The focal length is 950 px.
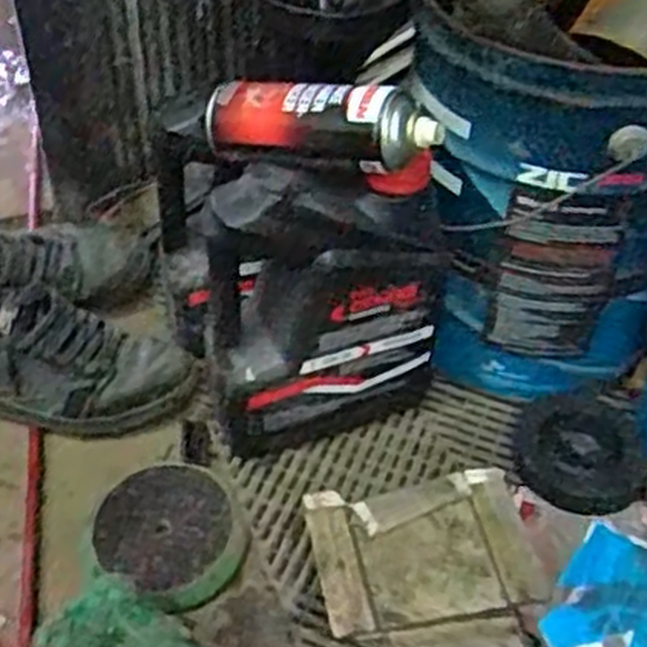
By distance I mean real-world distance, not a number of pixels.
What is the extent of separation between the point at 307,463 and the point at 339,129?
1.095ft

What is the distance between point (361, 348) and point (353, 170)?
0.18 metres

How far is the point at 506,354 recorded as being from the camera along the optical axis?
0.92 meters

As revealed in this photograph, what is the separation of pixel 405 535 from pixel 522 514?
0.10 meters

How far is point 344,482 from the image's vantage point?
0.88 metres

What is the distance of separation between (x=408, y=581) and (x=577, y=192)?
34.9cm

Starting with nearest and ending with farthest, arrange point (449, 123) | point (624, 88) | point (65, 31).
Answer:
1. point (624, 88)
2. point (449, 123)
3. point (65, 31)

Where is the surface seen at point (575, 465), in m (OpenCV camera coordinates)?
(0.229, 0.128, 0.885)

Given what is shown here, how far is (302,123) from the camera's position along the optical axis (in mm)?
729

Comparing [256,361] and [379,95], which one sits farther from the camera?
[256,361]

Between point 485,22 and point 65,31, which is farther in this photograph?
point 65,31

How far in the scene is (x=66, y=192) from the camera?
1102 mm

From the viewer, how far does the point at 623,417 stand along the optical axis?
916 millimetres

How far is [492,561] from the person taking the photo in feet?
2.71

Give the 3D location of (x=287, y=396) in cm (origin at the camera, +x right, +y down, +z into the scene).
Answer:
(-3.2, 6.4, 83.8)

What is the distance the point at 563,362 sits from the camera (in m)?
0.91

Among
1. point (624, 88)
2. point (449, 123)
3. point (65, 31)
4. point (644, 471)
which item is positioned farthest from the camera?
point (65, 31)

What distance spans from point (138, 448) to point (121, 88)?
15.66 inches

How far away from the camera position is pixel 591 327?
0.88 meters

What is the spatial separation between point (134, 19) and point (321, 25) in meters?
0.21

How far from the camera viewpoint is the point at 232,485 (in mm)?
885

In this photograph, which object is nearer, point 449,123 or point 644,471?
point 449,123

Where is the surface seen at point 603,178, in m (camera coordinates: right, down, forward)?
(0.216, -0.112, 0.741)
